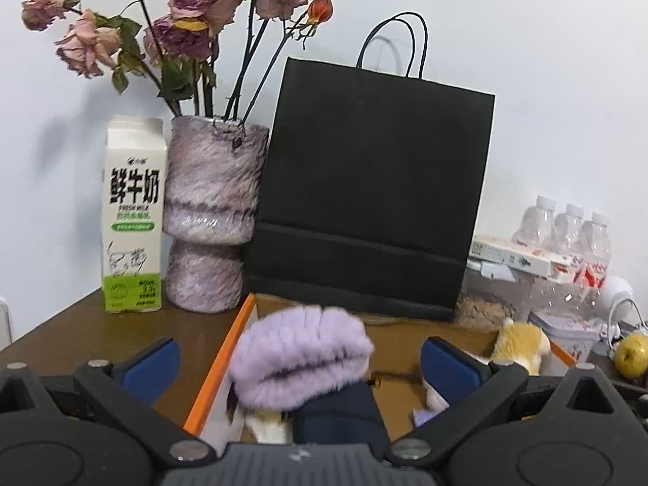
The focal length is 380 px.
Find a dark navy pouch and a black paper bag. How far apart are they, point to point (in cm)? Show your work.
Dark navy pouch: pixel (338, 416), depth ≈ 23.8 cm
Black paper bag: pixel (369, 183), depth ≈ 42.0 cm
Gap in the image plane ≈ 19.4 cm
Depth gap = 42.0 − 23.8 = 18.2 cm
Total distance = √(gap in the image plane² + depth gap²) = √(19.4² + 18.2²) = 26.6 cm
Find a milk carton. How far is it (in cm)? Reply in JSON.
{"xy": [133, 218], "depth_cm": 40.4}
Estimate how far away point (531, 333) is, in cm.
31.9
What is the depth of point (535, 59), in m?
0.459
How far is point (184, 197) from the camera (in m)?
0.419
